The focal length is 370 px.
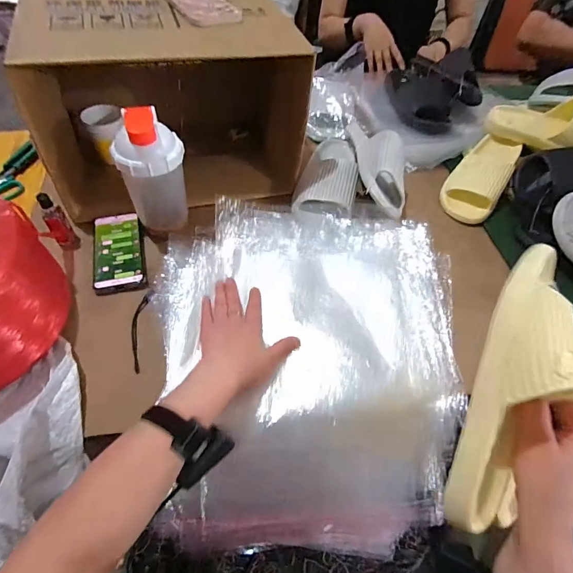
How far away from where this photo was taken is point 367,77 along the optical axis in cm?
113.4

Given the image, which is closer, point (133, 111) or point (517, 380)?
point (517, 380)

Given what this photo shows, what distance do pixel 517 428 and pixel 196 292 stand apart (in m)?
0.411

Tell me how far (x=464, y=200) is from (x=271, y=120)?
0.412m

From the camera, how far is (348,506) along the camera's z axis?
0.448 metres

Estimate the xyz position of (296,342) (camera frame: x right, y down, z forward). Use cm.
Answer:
(1.3, 7.8, 49.2)

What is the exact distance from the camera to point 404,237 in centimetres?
61.8

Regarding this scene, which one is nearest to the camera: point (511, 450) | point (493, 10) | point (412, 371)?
point (511, 450)

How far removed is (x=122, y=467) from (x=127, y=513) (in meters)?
0.041

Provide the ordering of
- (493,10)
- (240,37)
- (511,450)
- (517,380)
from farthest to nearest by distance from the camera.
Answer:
(493,10) > (240,37) > (511,450) > (517,380)

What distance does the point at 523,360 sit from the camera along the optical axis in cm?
27.9

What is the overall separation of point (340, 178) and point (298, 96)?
0.512 feet

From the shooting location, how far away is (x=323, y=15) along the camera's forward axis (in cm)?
126.4

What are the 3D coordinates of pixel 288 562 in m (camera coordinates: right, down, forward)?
(0.002, 0.335, 0.416)

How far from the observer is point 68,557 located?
281 mm

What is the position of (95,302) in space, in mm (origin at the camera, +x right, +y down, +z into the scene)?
(-287, 25, 547)

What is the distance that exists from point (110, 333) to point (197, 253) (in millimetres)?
170

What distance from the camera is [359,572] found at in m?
0.419

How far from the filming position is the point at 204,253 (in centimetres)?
55.5

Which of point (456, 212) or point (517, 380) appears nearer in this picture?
point (517, 380)

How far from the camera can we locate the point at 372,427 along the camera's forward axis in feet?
1.522

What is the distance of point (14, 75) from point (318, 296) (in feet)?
1.553
